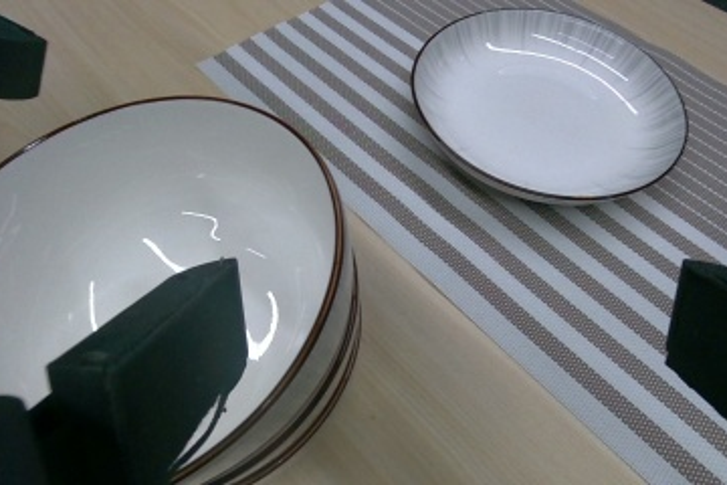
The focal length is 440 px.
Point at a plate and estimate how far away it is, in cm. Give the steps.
Position in the image: (550, 104)
Opposite edges: (417, 107), (681, 107)
Span in pixels = 681 - 417 = 264 px
True span ≈ 17.8 cm
Depth = focal length × true span / span in pixels = 440 × 17.8 / 264 = 29.7 cm
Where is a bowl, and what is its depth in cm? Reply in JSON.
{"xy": [178, 182], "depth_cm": 16.0}
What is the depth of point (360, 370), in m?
0.22
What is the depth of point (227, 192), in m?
0.16
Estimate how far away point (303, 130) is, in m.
0.30
